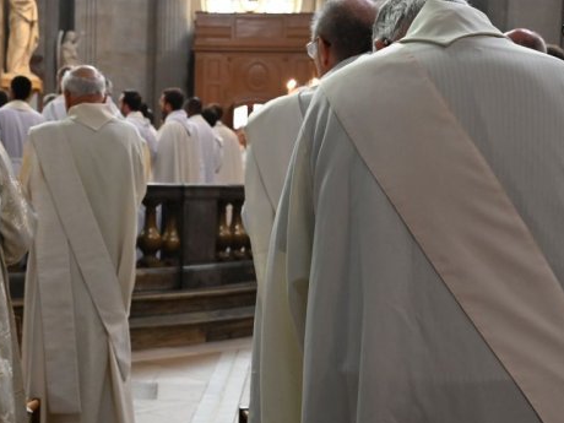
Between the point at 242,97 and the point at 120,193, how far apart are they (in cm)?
1694

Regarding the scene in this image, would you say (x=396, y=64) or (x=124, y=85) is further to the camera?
(x=124, y=85)

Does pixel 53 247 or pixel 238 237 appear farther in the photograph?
pixel 238 237

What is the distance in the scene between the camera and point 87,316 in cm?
470

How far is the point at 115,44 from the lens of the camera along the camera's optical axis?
21892mm

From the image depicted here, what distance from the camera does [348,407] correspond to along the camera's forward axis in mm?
1957

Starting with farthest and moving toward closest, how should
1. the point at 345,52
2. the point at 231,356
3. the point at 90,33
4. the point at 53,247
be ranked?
the point at 90,33
the point at 231,356
the point at 53,247
the point at 345,52

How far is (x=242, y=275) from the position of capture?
9.64 meters

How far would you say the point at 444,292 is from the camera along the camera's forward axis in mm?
1906

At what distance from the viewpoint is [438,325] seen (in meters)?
1.90

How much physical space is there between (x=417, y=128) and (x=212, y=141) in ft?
37.0

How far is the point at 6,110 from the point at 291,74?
11950 mm

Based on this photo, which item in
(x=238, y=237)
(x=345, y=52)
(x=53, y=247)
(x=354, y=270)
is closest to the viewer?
(x=354, y=270)

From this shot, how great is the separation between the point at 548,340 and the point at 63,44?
17261 mm

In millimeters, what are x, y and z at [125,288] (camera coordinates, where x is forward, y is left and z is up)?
(4848, 702, -347)

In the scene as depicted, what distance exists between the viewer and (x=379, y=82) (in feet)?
6.54

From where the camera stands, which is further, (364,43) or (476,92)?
(364,43)

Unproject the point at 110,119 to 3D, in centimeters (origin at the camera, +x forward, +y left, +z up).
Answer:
(474, 75, 40)

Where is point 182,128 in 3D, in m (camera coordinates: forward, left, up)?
(12.53, 1.15, 0.96)

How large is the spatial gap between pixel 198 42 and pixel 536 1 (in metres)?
6.69

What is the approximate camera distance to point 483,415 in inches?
73.9

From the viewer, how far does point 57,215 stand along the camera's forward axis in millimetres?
4674

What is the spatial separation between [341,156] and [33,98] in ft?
44.2
